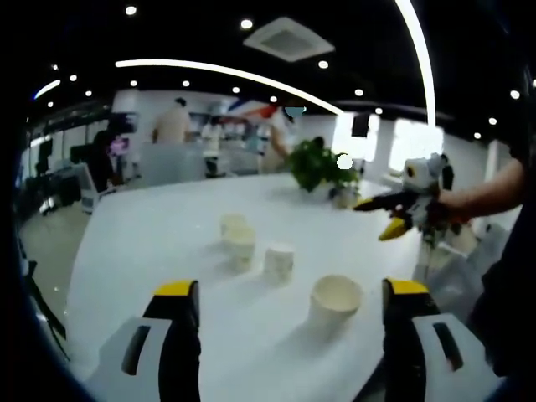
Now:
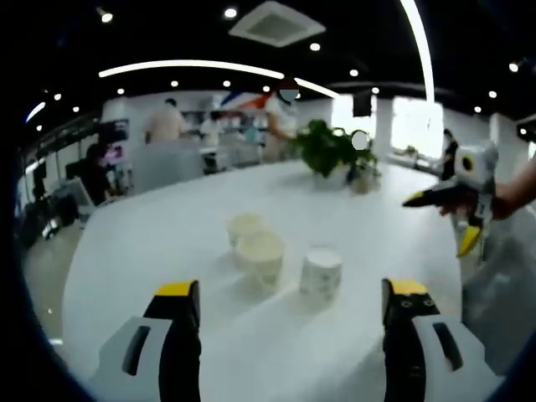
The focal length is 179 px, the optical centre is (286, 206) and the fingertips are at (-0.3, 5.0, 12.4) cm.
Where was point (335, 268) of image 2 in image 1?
[288, 254]
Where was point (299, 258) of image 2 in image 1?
[266, 248]
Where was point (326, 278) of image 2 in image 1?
[280, 261]
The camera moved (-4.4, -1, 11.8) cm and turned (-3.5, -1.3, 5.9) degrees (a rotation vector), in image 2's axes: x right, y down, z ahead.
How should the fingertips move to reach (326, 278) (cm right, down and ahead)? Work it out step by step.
Same point in image 1: (280, 261)
Lens distortion: too large to triangulate
Estimated depth ≈ 21.4 cm
Right of the camera ≈ 5.1 cm
Down from the camera ≈ 9.3 cm
From the fingertips = (right, down, depth) - fingertips = (5.1, 9.3, 21.4) - (-0.3, 5.0, 12.4) = (5.4, 4.3, 9.0) cm
Is that point where the fingertips would close? no
